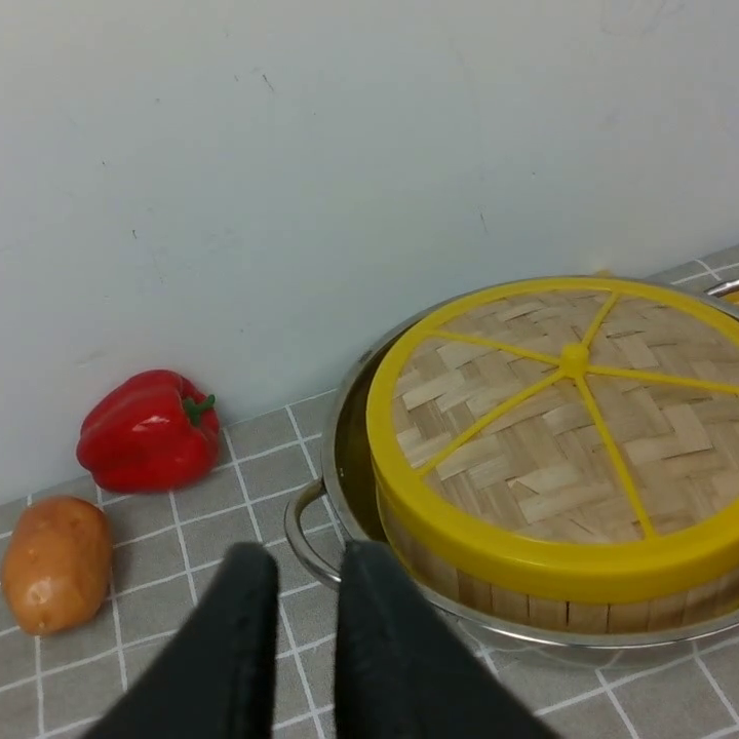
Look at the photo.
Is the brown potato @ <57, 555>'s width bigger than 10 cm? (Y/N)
N
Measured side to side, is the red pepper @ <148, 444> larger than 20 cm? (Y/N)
N
